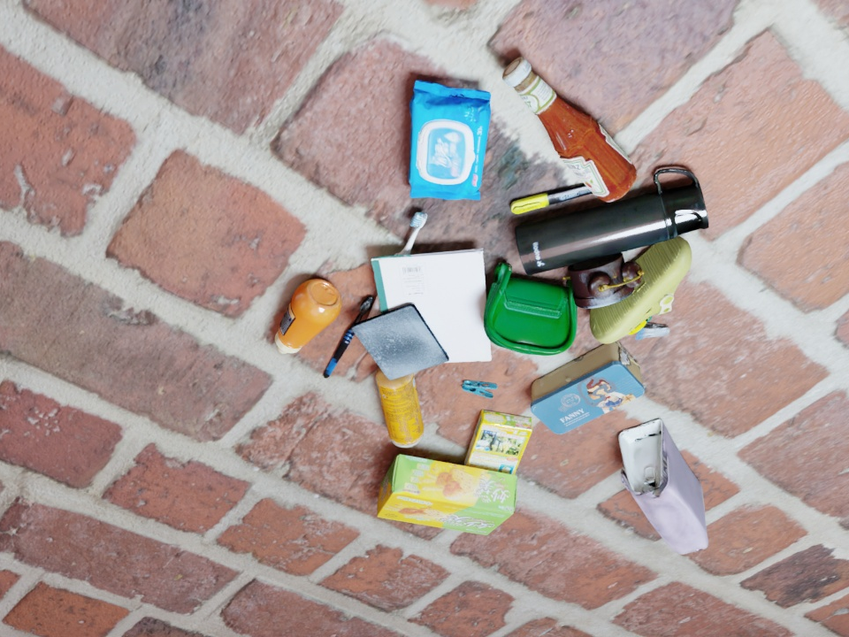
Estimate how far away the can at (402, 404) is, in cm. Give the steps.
Edge pixels: (381, 371), (396, 446)
True size ≈ 12.0 cm
Apparent size = √((396 - 381)² + (446 - 371)²) = 76 px
Focal length ≈ 810 px
Depth = focal length × true size / apparent size = 810 × 12.0 / 76 = 127.9 cm
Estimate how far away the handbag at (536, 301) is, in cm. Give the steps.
Edge pixels: (504, 260), (504, 348)
True size ≈ 12.1 cm
Apparent size = 348 - 260 = 88 px
Depth = focal length × true size / apparent size = 810 × 12.1 / 88 = 111.4 cm
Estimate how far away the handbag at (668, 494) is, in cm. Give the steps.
Edge pixels: (627, 428), (700, 550)
True size ≈ 24.0 cm
Apparent size = √((700 - 627)² + (550 - 428)²) = 142 px
Depth = focal length × true size / apparent size = 810 × 24.0 / 142 = 136.9 cm
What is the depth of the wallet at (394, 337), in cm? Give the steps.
Edge pixels: (381, 314), (418, 372)
True size ≈ 9.8 cm
Apparent size = √((418 - 381)² + (372 - 314)²) = 69 px
Depth = focal length × true size / apparent size = 810 × 9.8 / 69 = 115.0 cm
